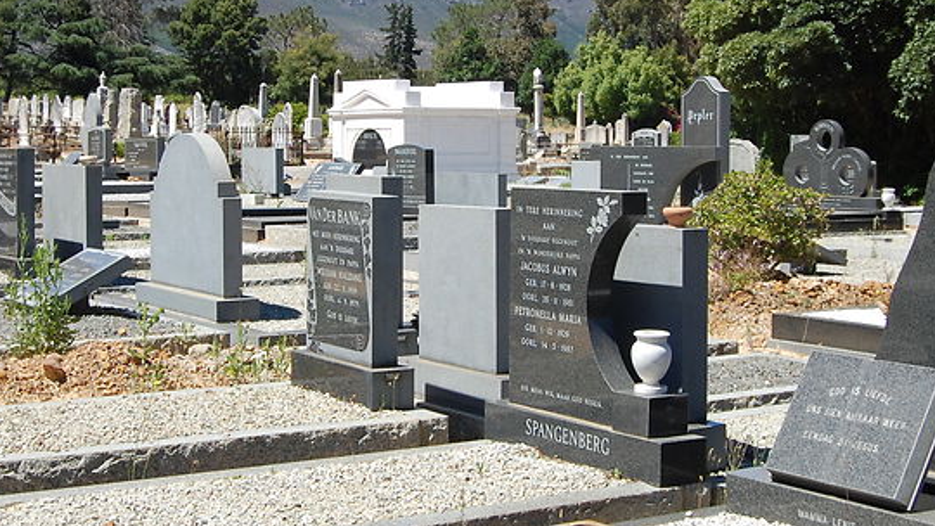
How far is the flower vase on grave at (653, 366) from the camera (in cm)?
657.4
